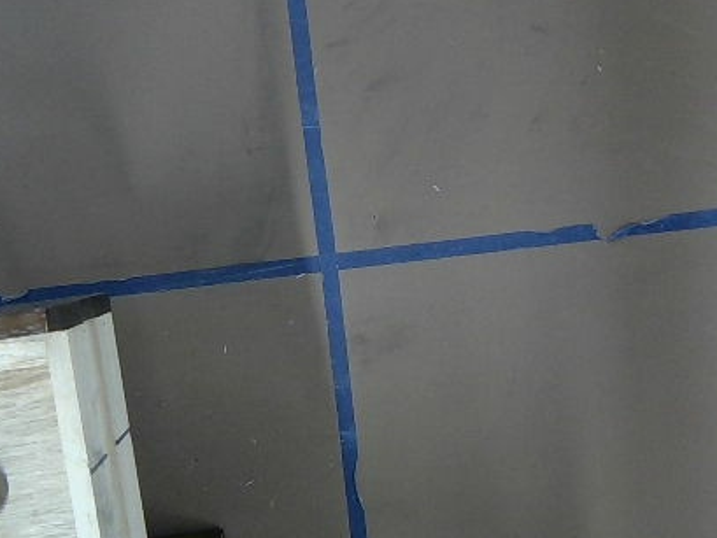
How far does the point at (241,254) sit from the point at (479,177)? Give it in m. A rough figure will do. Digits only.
0.14

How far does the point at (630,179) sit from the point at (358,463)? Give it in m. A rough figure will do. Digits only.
0.23

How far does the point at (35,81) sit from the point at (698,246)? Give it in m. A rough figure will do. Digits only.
0.39

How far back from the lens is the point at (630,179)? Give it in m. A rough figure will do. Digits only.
0.47

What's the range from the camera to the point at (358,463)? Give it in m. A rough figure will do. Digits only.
0.49

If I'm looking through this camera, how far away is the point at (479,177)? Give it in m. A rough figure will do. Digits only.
0.46

